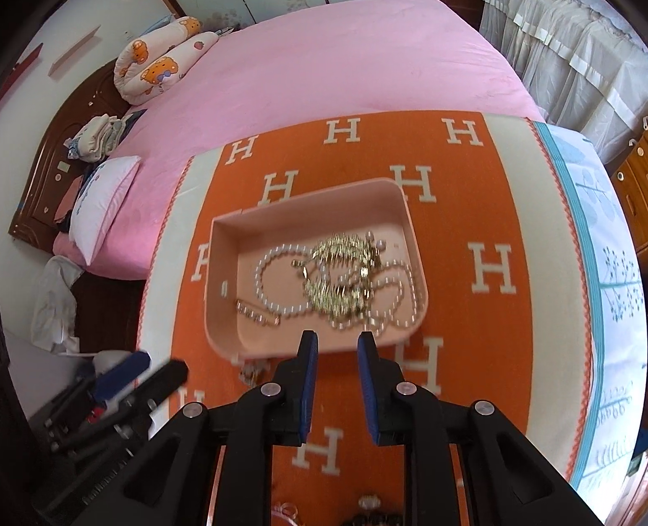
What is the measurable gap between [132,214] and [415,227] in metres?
0.785

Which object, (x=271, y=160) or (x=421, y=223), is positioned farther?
(x=271, y=160)

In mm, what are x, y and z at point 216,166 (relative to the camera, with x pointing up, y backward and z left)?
(147, -346, 163)

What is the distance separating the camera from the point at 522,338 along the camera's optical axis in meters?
0.166

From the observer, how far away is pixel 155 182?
63.2 cm

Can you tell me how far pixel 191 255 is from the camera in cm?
29.5

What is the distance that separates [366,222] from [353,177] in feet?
0.209

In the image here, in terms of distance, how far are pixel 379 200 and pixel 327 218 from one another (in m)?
0.051

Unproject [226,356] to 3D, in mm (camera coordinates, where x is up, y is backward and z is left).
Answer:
(-72, -184, 77)

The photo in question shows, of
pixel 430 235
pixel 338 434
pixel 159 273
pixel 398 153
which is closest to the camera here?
pixel 338 434

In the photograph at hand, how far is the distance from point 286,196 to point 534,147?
12.57 inches

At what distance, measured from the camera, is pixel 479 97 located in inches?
16.75

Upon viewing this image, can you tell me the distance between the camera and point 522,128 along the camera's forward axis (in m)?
0.230

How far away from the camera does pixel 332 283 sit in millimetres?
228

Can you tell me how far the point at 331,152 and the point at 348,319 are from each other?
0.195 m

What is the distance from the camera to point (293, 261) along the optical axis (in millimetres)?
245

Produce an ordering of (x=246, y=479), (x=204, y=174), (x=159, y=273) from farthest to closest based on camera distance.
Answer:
(x=204, y=174) → (x=159, y=273) → (x=246, y=479)

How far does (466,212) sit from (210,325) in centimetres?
25.5

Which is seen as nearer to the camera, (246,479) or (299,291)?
(246,479)

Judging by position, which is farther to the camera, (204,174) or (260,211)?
(204,174)

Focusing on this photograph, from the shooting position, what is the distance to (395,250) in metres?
0.223

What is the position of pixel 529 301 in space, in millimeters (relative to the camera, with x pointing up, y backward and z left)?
(-32, -173, -182)

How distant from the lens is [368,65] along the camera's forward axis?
561 mm
